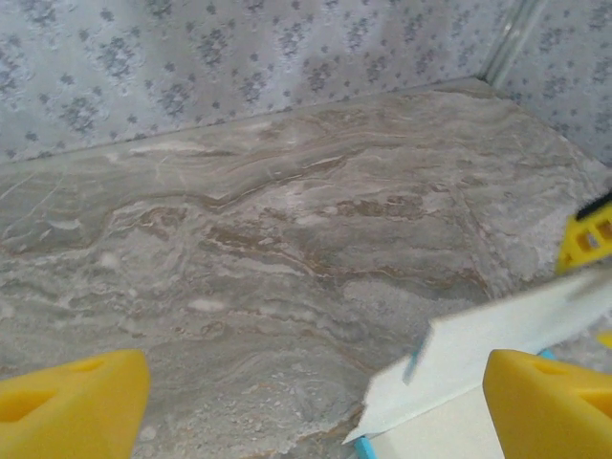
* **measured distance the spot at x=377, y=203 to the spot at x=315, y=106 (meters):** 0.237
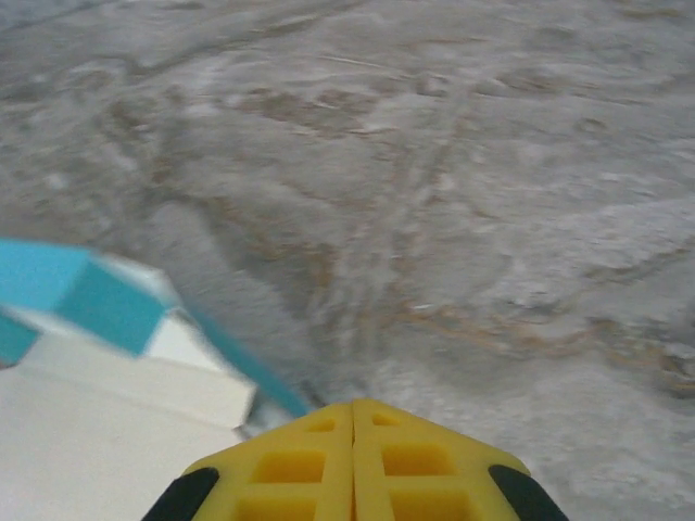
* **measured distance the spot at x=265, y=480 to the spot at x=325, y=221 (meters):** 0.217
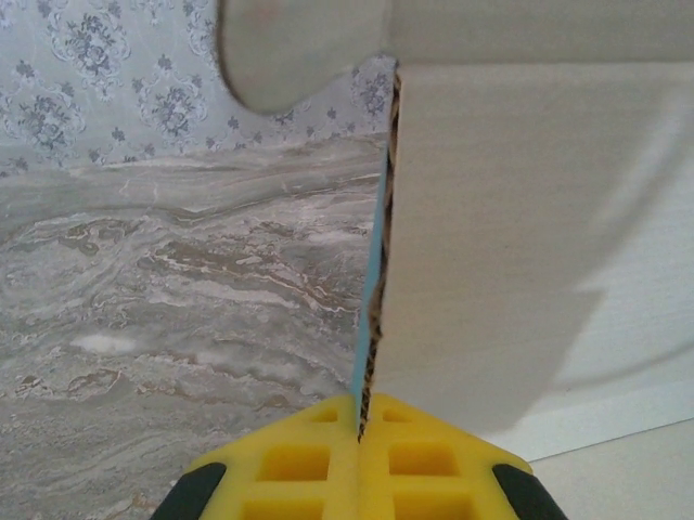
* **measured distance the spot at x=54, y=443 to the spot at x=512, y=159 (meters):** 0.203
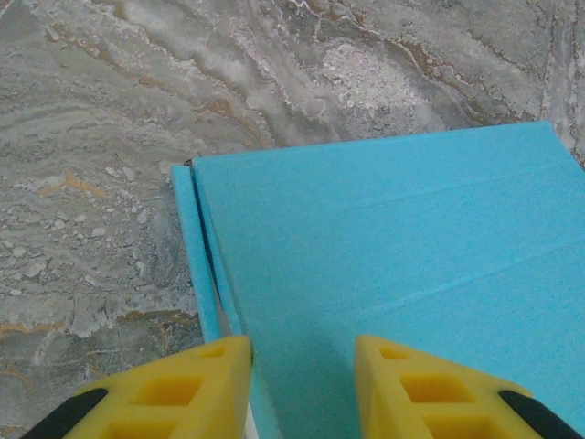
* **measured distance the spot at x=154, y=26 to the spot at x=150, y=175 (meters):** 0.060
